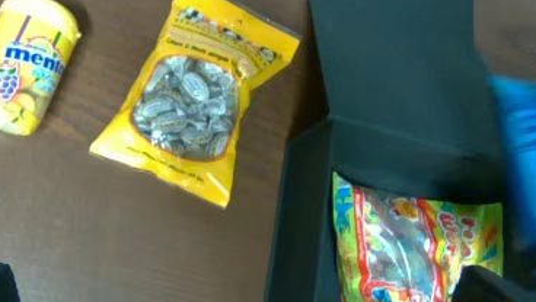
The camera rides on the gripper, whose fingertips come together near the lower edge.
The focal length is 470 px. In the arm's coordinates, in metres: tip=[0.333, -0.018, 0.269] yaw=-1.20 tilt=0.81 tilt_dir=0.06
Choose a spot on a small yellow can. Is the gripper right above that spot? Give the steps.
Small yellow can: pixel (12, 78)
Where the gripper would land: (115, 277)
Gap right in the image ≈ -0.080 m
Gap up in the image ≈ 0.125 m
Image right, in the arm's axes = (cos(yaw), sin(yaw)) = (cos(-1.20), sin(-1.20)) = (0.362, -0.932)
Image up, in the arm's axes = (-sin(yaw), cos(yaw)) = (0.932, 0.362)
Move = gap right × image right + gap up × image up = -0.080 × (0.362, -0.932) + 0.125 × (0.932, 0.362) = (0.088, 0.120) m
New position = tip + move = (0.333, -0.018) + (0.088, 0.120) = (0.421, 0.102) m
Distance to move = √(0.088² + 0.120²) = 0.149 m
Lined up (within 0.02 m)? 0.149 ≥ 0.02, so no
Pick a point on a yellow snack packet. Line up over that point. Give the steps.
Yellow snack packet: pixel (171, 134)
Where the gripper would land: (115, 277)
Gap right in the image ≈ 0.032 m
Gap up in the image ≈ 0.104 m
Image right, in the arm's axes = (cos(yaw), sin(yaw)) = (cos(-1.20), sin(-1.20)) = (0.362, -0.932)
Image up, in the arm's axes = (-sin(yaw), cos(yaw)) = (0.932, 0.362)
Move = gap right × image right + gap up × image up = 0.032 × (0.362, -0.932) + 0.104 × (0.932, 0.362) = (0.109, 0.008) m
New position = tip + move = (0.333, -0.018) + (0.109, 0.008) = (0.442, -0.010) m
Distance to move = √(0.109² + 0.008²) = 0.109 m
Lined up before the move (within 0.02 m)? 0.109 ≥ 0.02, so no
